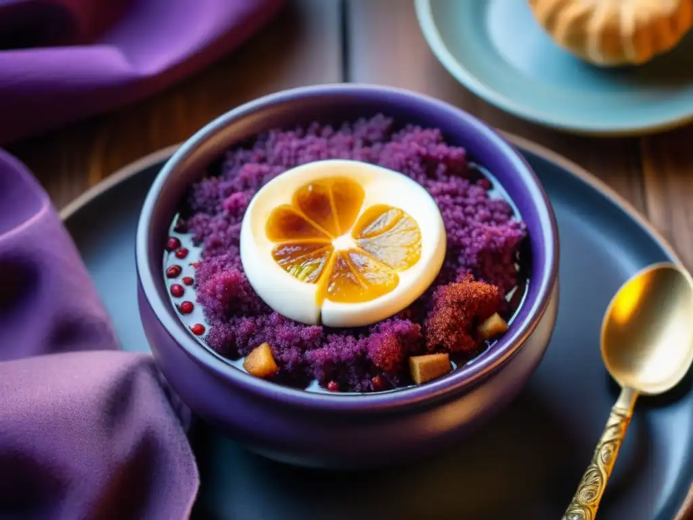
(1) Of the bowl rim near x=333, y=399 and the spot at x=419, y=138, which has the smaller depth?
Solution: The bowl rim near x=333, y=399.
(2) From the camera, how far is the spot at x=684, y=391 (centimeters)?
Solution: 36.3 cm.
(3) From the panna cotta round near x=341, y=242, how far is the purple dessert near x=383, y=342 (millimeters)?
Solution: 42 mm.
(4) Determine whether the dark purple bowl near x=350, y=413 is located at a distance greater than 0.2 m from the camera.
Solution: Yes.
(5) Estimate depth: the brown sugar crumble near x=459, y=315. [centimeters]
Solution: 33.5 cm.
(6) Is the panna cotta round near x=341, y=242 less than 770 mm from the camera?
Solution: Yes.
